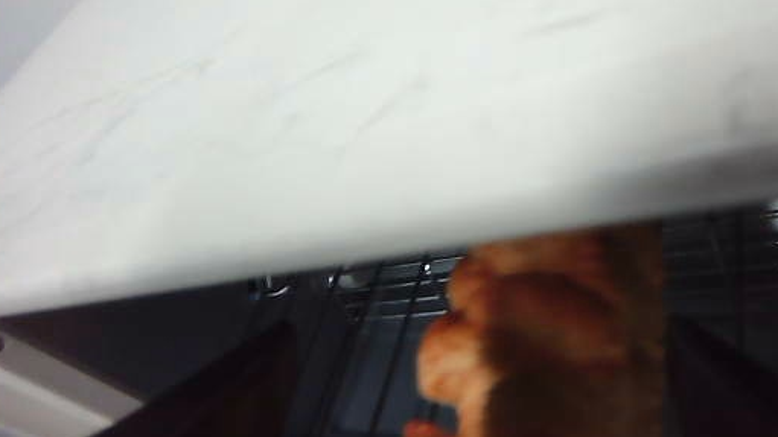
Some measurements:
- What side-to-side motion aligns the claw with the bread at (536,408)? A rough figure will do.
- Right 1 centimetre
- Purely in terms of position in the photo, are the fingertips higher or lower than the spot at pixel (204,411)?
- Higher
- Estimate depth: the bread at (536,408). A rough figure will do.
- Around 12 centimetres
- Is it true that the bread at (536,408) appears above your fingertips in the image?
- No
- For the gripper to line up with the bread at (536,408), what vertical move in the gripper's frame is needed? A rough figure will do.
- Down 1 centimetre
